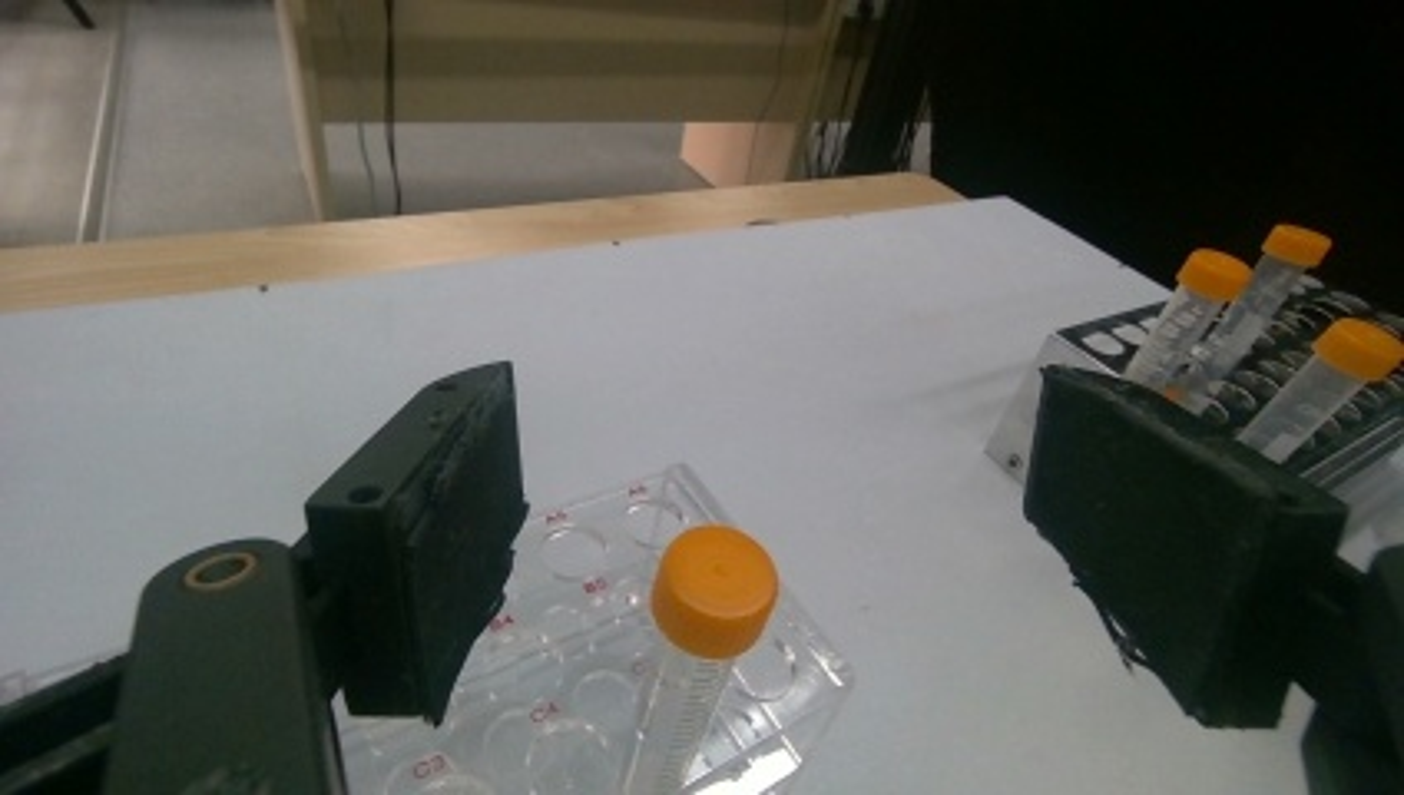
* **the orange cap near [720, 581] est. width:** 21 mm
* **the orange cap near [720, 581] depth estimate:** 121 mm
